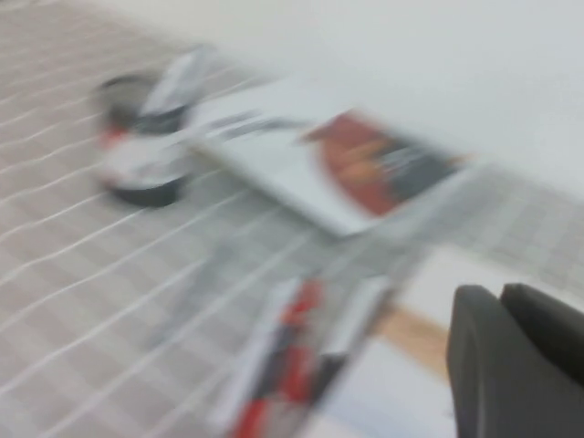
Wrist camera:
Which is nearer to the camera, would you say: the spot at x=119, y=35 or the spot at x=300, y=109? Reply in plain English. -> Checking the spot at x=119, y=35 against the spot at x=300, y=109, the one with less depth is the spot at x=300, y=109.
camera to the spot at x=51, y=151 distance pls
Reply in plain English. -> Looking through the camera, the spot at x=51, y=151 is about 0.622 metres away.
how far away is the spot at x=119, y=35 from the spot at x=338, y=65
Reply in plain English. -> A string stretched from the spot at x=338, y=65 to the spot at x=119, y=35 would measure 0.424 metres.
